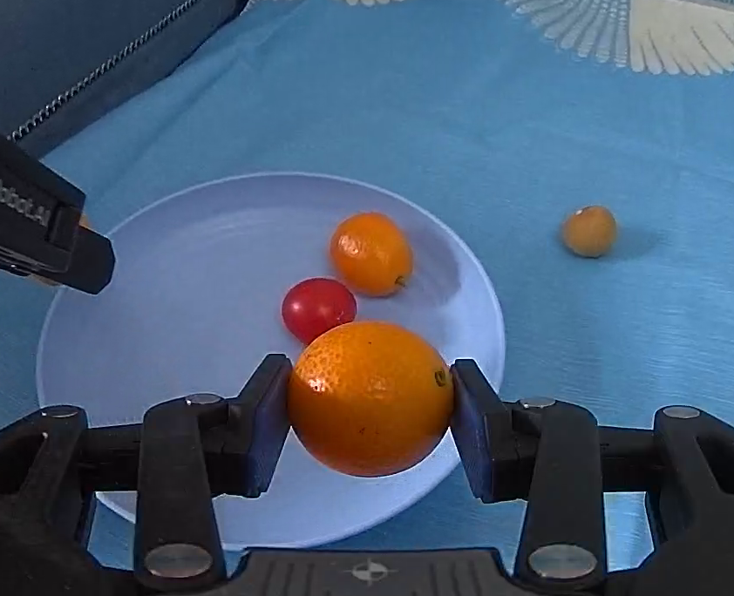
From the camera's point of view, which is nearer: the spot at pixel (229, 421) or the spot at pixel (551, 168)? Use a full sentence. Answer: Comparing the spot at pixel (229, 421) and the spot at pixel (551, 168), the smaller distance from the camera belongs to the spot at pixel (229, 421).
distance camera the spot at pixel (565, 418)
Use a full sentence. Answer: The camera sees the spot at pixel (565, 418) at a depth of 3.7 inches.
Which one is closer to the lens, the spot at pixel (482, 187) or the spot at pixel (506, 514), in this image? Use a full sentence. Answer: When the spot at pixel (482, 187) and the spot at pixel (506, 514) are compared by distance to the camera, the closer is the spot at pixel (506, 514).
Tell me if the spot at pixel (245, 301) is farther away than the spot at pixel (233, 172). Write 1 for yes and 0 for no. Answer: 0
